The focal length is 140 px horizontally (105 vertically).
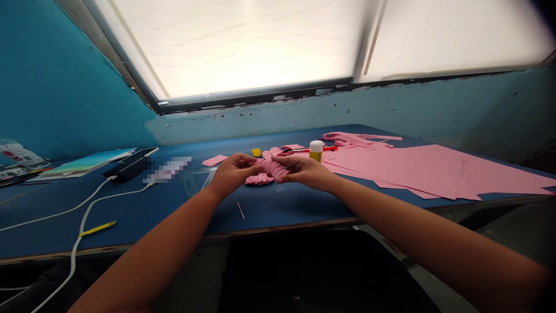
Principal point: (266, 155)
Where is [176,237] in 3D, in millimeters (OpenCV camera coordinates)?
(-127, 153, 191)

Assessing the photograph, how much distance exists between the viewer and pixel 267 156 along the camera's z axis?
18.37 inches

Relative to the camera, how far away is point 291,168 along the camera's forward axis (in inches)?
10.89

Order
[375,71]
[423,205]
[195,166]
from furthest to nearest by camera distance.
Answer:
[375,71] > [195,166] > [423,205]

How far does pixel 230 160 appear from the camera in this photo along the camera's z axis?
0.835 ft

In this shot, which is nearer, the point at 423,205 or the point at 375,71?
the point at 423,205

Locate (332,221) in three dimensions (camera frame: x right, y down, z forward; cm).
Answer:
(11.2, 14.7, 23.2)

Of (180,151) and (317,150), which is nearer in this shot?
(317,150)

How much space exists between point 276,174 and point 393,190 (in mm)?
241

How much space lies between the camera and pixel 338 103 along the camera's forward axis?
0.718 meters

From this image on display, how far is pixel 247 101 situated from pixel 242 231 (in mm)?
693

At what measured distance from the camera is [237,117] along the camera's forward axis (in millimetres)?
724

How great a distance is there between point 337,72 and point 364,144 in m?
0.468

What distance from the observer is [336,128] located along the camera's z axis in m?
0.825

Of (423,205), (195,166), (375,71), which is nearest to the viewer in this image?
(423,205)

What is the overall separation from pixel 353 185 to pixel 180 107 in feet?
2.697

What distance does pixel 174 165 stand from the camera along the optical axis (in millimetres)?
490

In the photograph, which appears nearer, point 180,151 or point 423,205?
point 423,205

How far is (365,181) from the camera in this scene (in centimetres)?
30.2

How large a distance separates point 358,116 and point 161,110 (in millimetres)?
1051

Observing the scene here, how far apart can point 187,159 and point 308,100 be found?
2.214ft

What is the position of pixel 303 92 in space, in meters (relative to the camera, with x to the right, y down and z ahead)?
(0.180, -0.415, 0.665)

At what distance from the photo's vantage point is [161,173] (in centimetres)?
46.1
